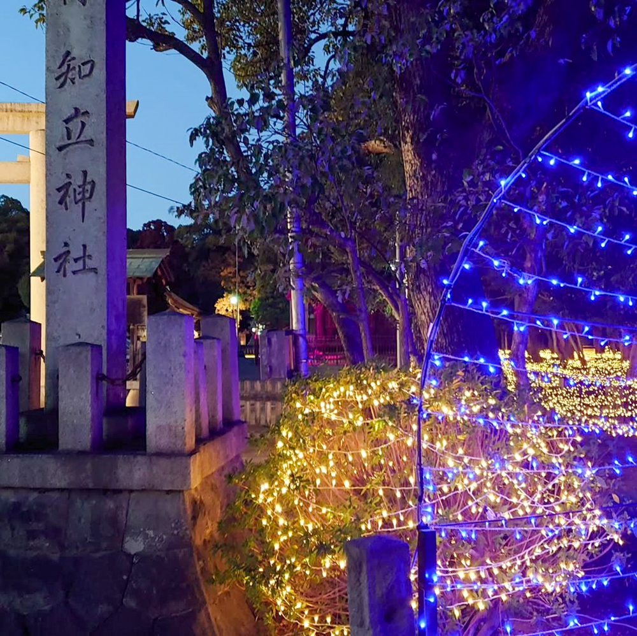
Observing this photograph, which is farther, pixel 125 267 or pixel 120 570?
pixel 125 267

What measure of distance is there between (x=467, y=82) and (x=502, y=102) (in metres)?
0.66

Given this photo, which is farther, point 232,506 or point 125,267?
point 125,267

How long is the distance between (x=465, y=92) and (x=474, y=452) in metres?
4.14

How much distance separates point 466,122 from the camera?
7.11m

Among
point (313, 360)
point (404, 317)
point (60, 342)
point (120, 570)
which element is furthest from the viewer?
point (313, 360)

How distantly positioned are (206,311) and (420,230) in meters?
28.7

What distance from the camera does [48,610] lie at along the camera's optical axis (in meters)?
3.87

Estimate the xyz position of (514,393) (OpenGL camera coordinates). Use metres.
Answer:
(1.27, -0.49, -4.15)

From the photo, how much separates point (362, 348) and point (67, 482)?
7.36m

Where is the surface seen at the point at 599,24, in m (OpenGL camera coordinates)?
(2.97, 3.09, -6.74)

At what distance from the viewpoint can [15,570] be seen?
395 centimetres

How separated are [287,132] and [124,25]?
197cm

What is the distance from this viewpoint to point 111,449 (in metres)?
4.18

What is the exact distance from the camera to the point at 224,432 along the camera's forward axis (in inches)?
187

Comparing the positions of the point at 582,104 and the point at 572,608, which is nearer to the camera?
the point at 582,104

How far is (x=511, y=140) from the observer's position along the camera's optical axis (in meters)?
6.38

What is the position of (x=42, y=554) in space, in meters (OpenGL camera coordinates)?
(-1.70, -1.46, -3.95)

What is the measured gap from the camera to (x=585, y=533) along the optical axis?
12.9 ft

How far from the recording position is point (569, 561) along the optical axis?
151 inches

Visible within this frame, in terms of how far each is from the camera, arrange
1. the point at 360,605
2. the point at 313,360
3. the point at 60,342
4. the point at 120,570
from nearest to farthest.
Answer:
the point at 360,605
the point at 120,570
the point at 60,342
the point at 313,360

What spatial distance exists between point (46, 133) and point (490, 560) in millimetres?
4669

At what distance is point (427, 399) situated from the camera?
3.84 meters
